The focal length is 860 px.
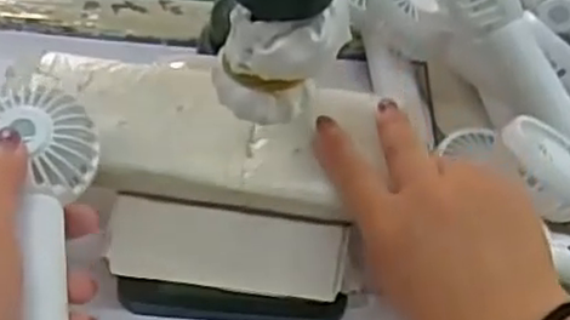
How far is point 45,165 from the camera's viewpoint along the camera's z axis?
0.370 metres

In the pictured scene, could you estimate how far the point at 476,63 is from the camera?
1.640 ft

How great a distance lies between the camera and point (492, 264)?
35.6cm

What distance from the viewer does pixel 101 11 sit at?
55.8cm

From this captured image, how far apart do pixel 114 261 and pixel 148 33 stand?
193mm

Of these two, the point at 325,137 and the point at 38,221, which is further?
the point at 325,137

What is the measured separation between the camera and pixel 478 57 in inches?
19.56

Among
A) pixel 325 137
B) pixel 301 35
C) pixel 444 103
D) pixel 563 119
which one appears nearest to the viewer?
pixel 301 35

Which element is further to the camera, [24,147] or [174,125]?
[174,125]

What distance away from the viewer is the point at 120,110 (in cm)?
44.2

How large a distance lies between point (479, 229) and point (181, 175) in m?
0.148

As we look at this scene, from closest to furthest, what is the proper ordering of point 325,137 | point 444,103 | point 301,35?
1. point 301,35
2. point 325,137
3. point 444,103

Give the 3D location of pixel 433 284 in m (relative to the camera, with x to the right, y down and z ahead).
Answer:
(0.062, 0.052, 0.359)

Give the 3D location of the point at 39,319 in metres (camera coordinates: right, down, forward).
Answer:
(-0.102, 0.066, 0.350)

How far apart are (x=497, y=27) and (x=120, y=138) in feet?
0.694

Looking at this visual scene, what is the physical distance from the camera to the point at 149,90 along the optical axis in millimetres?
454

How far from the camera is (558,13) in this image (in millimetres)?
508

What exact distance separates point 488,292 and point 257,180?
0.425 ft

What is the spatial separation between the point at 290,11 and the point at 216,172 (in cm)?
11.3

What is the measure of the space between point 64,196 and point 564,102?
275 mm

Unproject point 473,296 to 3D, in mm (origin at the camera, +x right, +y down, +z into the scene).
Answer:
(78, 56, 355)

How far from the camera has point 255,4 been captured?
1.126 ft

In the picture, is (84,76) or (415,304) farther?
(84,76)
